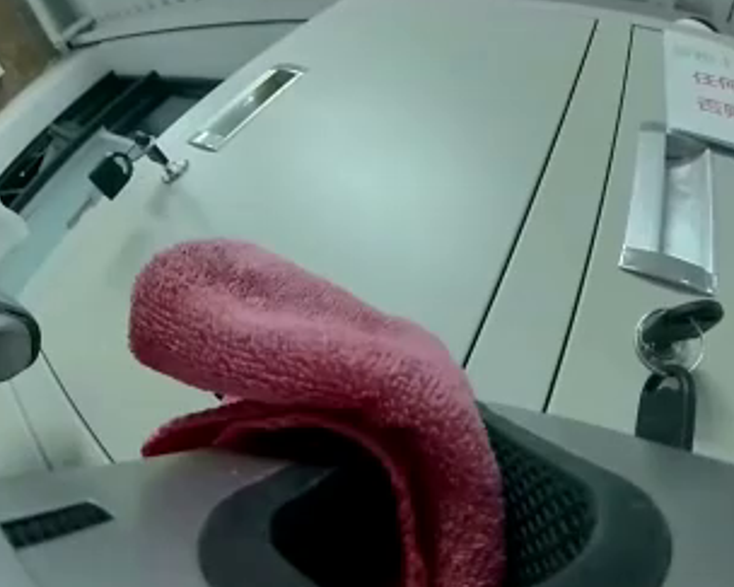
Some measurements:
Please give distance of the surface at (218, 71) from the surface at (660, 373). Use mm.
Around 2533 mm
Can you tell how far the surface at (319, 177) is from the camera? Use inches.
Around 7.7 in
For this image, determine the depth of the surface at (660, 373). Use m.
Around 0.100 m
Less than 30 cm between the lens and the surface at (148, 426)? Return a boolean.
True
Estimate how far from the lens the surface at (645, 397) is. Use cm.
Around 9.9 cm
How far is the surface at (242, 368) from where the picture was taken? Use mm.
Around 77 mm
